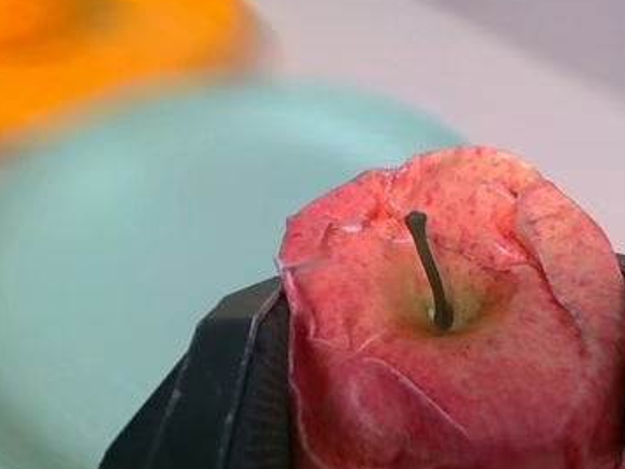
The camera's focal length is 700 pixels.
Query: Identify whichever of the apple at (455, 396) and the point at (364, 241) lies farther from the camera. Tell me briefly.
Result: The point at (364, 241) is the farther one.
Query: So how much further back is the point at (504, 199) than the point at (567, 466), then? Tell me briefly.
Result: About 2.2cm further away.
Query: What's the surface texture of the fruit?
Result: Wrinkled and creased
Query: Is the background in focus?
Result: No, the background is quite blurry.
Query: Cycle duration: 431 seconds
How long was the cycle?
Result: 431 seconds
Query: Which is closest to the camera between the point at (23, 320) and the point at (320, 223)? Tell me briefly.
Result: That would be the point at (320, 223).
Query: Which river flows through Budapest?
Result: The Danube flows through Budapest.
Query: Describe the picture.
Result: A wrinkled red apple with a dark stem is by black gripper parts, with a blurry pale teal round shape and something orange behind it.
